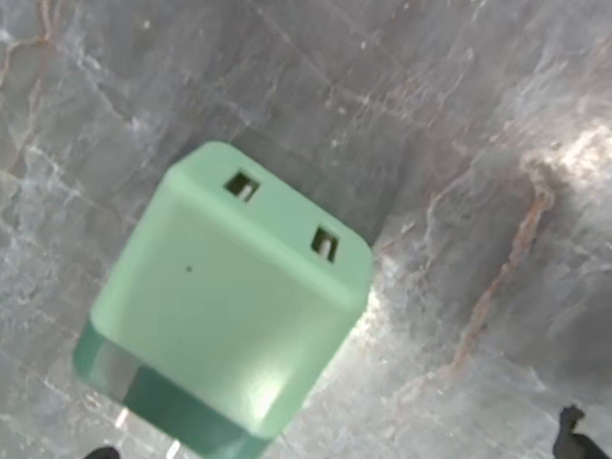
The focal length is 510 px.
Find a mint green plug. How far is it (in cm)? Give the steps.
Pixel: (231, 300)
Edge pixels: (127, 244), (322, 369)
Size in pixels = √((322 - 127)² + (369 - 244)²) = 232 px
Physical size ≈ 3.9 cm
Distance = focal length · physical size / size in pixels = 510 · 3.9 / 232 = 8.6 cm
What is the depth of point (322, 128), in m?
0.101
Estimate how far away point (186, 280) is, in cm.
8.6
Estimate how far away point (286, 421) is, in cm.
9.3
